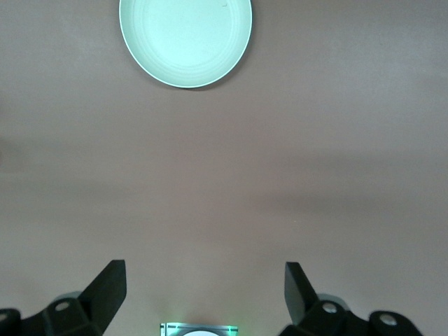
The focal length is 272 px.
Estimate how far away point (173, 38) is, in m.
0.485
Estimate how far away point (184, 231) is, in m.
0.593
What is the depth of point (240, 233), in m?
0.594
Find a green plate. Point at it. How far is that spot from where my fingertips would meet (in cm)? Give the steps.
Where the fingertips would meet: pixel (207, 267), depth ≈ 16.4 cm
Green plate: pixel (186, 38), depth ≈ 48.6 cm
Ahead = object depth − fingertip depth = 48.6 − 16.4 = 32.2 cm
Right of the fingertips ≈ -6.0 cm
Down from the fingertips ≈ -29.4 cm
Straight-line distance = √(ahead² + right² + down²) = √(32.2² + (-6.0)² + (-29.4)²) = 44.0 cm
